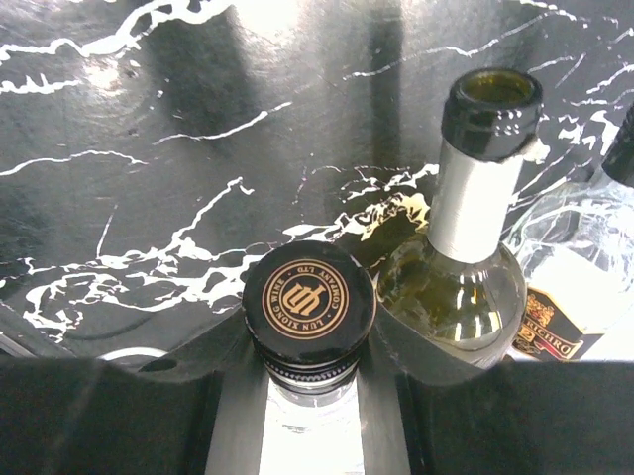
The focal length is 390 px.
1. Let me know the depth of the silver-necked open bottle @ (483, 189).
~136 mm
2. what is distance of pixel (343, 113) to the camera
~162 mm
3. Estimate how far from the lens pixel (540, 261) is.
~211 mm
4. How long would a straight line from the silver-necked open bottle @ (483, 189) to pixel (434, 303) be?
~64 mm
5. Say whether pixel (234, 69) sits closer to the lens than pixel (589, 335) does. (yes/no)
yes
